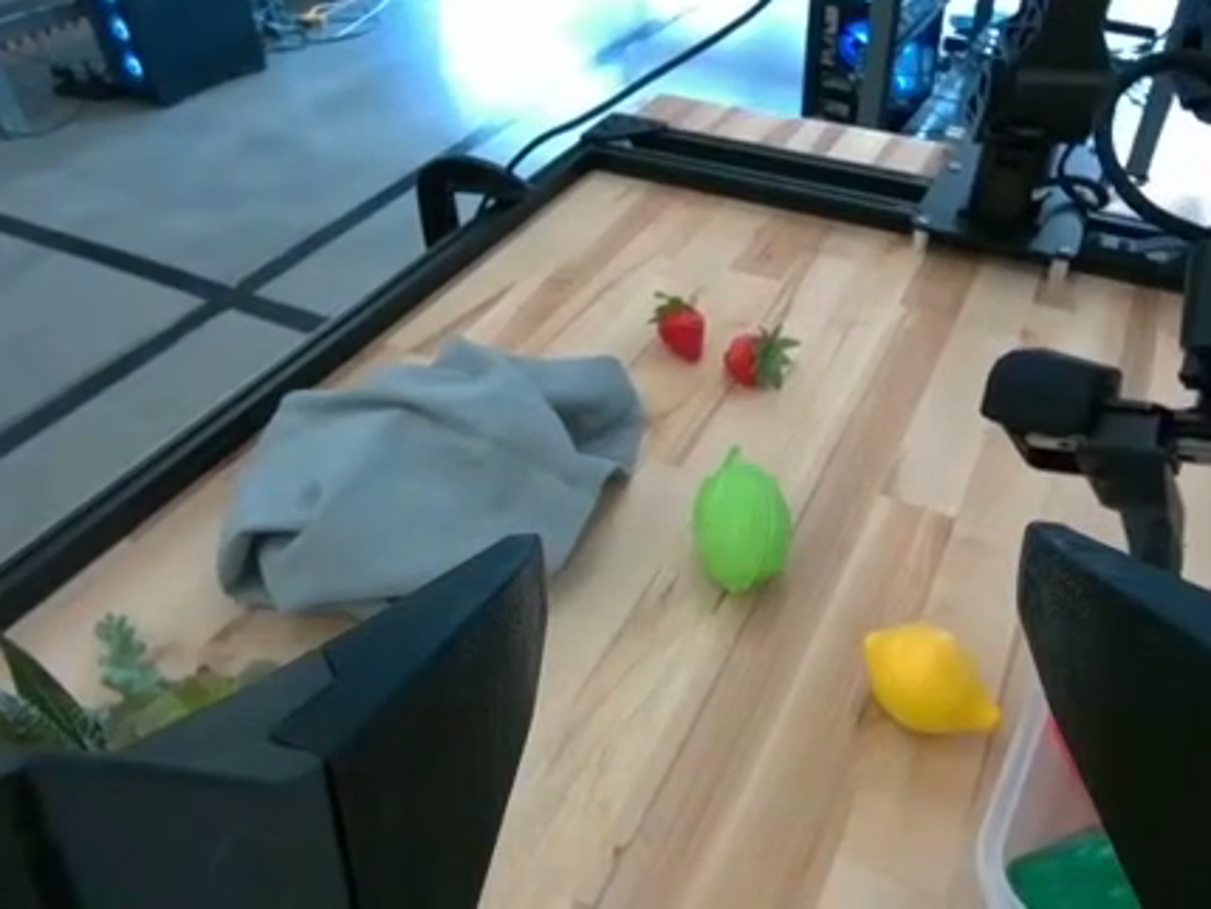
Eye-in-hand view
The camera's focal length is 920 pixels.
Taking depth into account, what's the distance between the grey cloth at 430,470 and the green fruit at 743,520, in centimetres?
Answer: About 15.7cm.
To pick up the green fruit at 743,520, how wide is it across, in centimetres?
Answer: It measures about 5.5cm.
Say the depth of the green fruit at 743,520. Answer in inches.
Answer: 17.4in, roughly.
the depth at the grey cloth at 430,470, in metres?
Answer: That's 0.455m.
